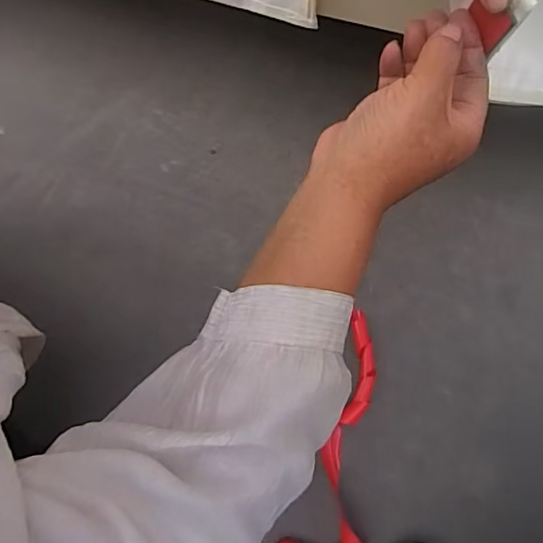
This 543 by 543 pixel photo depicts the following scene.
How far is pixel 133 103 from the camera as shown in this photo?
2.446 ft

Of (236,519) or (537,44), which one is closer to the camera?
(236,519)

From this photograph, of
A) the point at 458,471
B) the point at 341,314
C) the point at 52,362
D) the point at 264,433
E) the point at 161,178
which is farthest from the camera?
the point at 161,178

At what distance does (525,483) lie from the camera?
0.513m

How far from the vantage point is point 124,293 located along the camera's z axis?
0.661 m

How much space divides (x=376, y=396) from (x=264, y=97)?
1.414 feet

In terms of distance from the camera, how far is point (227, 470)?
24.0 centimetres

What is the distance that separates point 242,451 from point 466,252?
481 millimetres

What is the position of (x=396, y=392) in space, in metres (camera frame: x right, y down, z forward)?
(0.145, 0.141, 0.570)

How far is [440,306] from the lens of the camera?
0.599 m

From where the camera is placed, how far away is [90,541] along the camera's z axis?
0.196 meters

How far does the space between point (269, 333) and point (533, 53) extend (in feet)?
1.064

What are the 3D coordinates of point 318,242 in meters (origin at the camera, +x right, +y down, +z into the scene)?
(0.025, -0.015, 0.264)

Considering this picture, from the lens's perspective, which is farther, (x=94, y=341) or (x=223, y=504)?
(x=94, y=341)

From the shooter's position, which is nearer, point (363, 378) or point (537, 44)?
point (537, 44)

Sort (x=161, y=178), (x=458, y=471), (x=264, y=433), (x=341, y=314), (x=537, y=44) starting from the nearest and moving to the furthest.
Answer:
(x=264, y=433)
(x=341, y=314)
(x=537, y=44)
(x=458, y=471)
(x=161, y=178)

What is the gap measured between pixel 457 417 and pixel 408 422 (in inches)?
2.19

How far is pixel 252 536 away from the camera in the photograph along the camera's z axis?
24.0 centimetres

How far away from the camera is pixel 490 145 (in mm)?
699

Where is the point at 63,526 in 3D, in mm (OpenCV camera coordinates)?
(-79, 98, 194)

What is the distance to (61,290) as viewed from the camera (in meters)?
0.665

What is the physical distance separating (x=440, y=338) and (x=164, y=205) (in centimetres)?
39.6

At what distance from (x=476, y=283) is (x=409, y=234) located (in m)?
0.101
